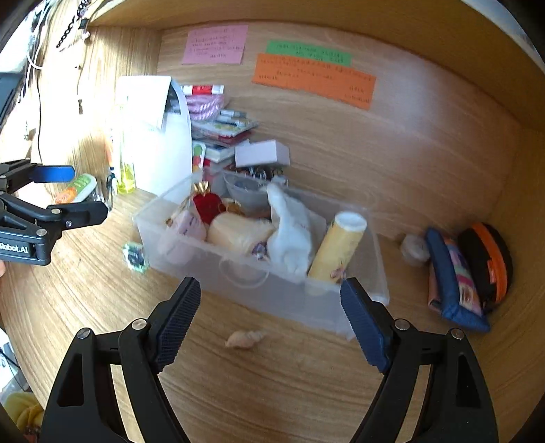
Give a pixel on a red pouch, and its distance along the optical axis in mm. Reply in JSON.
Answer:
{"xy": [207, 203], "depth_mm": 270}

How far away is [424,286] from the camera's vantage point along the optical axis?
0.925 ft

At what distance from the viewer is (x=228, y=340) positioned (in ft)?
0.582

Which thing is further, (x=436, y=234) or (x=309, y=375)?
(x=436, y=234)

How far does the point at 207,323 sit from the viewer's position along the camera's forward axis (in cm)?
19.1

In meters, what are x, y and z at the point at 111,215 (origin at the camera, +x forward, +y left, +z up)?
(0.288, 0.270, 0.011)

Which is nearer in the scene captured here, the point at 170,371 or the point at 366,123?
the point at 170,371

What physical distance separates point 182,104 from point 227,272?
23.2cm

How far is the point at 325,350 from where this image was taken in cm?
18.6

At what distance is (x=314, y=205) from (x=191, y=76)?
0.368m

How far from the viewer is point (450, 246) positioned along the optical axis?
0.267m

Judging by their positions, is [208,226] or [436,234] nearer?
[208,226]

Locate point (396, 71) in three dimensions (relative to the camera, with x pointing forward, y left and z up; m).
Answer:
(0.237, -0.198, 0.240)

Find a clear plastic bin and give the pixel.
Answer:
(273, 290)

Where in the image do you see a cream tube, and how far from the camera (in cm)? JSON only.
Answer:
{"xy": [337, 252], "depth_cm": 19.5}

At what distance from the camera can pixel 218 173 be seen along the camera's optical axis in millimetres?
315

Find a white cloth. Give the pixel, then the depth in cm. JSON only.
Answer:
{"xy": [290, 231], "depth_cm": 21.0}

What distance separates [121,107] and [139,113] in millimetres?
59

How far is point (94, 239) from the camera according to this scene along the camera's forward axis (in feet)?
0.776

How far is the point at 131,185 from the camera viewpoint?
0.351 meters

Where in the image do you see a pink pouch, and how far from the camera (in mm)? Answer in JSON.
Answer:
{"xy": [184, 228], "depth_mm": 211}

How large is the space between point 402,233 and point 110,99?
2.135 feet
